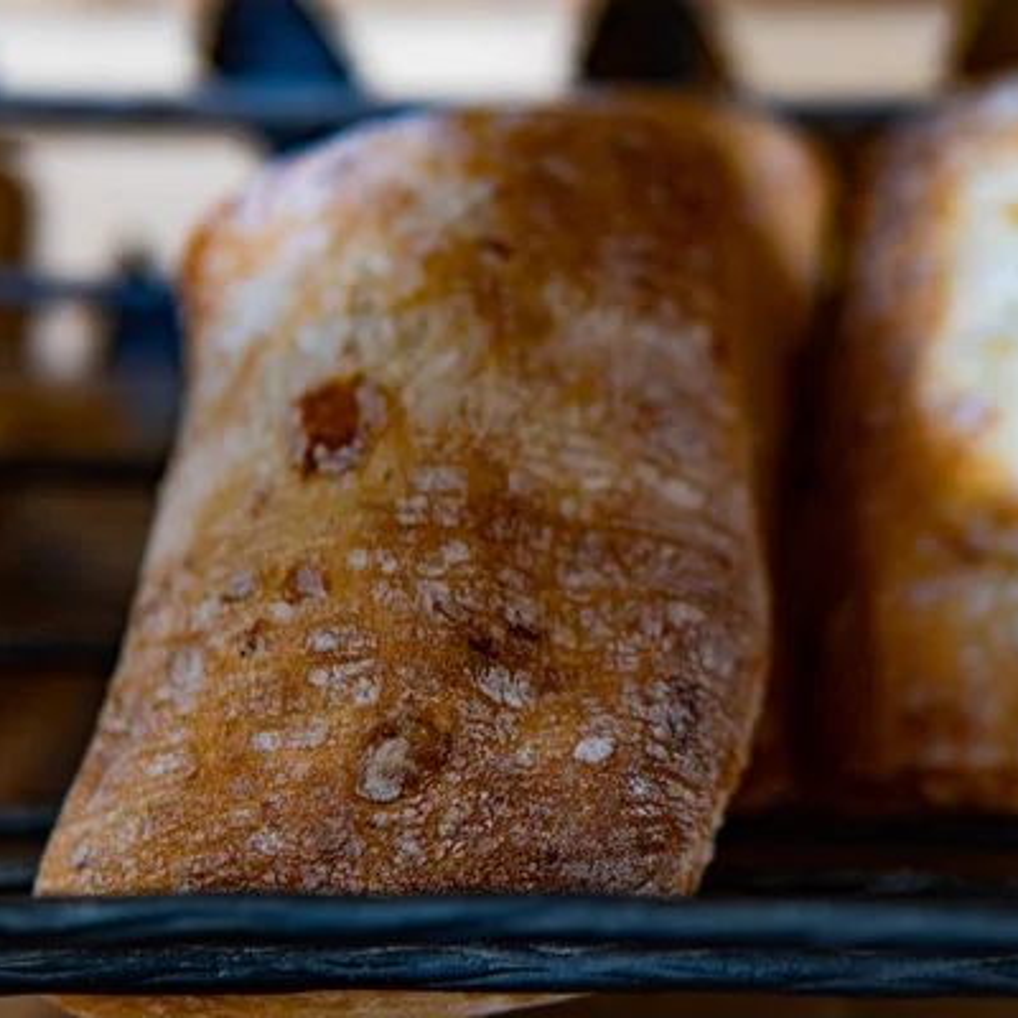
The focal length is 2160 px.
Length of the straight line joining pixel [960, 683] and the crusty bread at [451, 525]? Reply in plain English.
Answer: Measured point to point, pixel [960, 683] and the crusty bread at [451, 525] are 3.9 inches apart.
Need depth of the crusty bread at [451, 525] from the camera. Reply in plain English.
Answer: The camera is separated from the crusty bread at [451, 525] by 12.6 inches.
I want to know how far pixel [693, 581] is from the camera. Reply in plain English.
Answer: The depth of pixel [693, 581] is 13.0 inches.
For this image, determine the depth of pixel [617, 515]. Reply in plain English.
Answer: Seen from the camera, pixel [617, 515] lies at a depth of 13.0 inches.
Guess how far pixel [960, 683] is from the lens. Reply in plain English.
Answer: Measured from the camera, pixel [960, 683] is 14.6 inches away.
